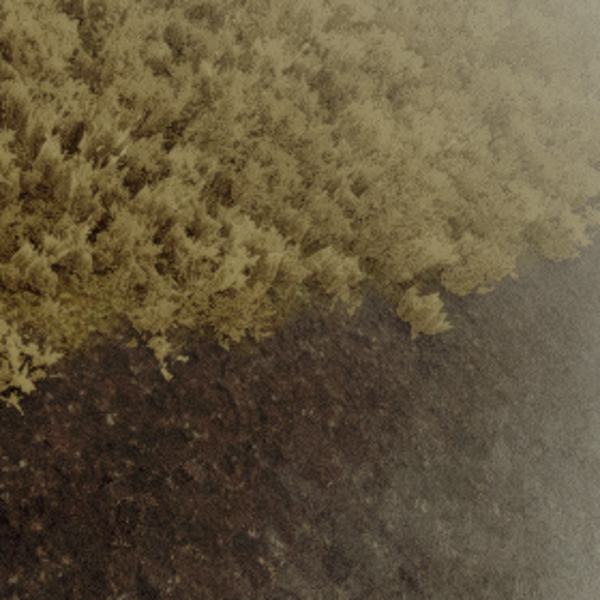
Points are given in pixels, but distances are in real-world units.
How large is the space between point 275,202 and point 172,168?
3.36 feet

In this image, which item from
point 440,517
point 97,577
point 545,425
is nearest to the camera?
point 97,577

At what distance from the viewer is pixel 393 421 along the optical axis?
6089 millimetres

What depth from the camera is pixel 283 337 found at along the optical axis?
589cm

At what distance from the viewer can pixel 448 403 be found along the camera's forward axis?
672 centimetres

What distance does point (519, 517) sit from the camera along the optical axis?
636 cm

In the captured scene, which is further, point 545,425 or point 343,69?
point 343,69

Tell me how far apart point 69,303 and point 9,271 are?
48cm

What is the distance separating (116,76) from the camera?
5729mm

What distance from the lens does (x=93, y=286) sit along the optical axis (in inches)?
198

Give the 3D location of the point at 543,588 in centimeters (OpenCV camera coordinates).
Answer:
(225, 267, 597)

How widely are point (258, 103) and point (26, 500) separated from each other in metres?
4.56

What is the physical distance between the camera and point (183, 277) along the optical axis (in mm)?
5608

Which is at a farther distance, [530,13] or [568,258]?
[530,13]

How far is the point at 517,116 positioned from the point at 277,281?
6006mm

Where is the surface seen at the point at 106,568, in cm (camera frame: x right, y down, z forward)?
(-115, 160, 388)

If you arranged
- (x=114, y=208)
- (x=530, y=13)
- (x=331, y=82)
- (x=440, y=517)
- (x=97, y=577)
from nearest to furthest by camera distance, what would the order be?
(x=97, y=577) → (x=114, y=208) → (x=440, y=517) → (x=331, y=82) → (x=530, y=13)

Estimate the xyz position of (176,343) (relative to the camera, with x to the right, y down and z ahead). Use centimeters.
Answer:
(-92, 36, 517)

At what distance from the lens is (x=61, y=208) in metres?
5.30

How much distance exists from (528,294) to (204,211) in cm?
502

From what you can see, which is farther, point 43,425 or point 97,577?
point 43,425

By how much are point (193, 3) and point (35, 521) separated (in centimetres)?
554

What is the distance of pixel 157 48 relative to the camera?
6419mm
